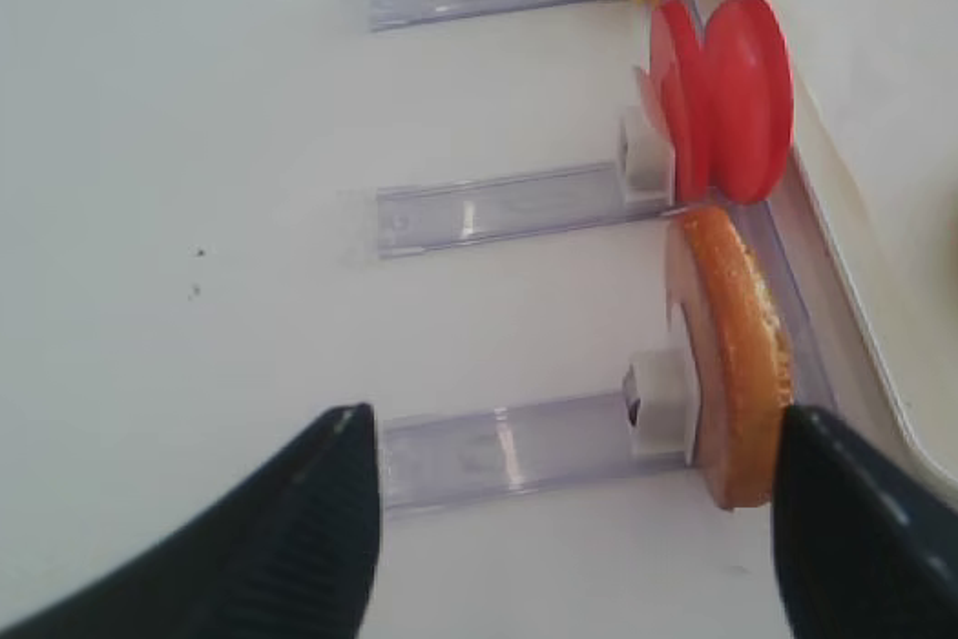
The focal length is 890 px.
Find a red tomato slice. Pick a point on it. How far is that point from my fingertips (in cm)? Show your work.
Where the fingertips would meet: pixel (577, 440), depth ≈ 12.1 cm
Red tomato slice: pixel (747, 64), depth ≈ 33.2 cm
Ahead = object depth - fingertip depth = 33.2 - 12.1 = 21.1 cm
Right of the fingertips ≈ 6.5 cm
Down from the fingertips ≈ -9.1 cm
Straight-line distance = sqrt(ahead^2 + right^2 + down^2) = sqrt(21.1^2 + 6.5^2 + (-9.1)^2) = 23.9 cm
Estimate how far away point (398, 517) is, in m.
0.318
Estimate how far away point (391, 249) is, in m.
0.387
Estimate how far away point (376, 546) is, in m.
0.119
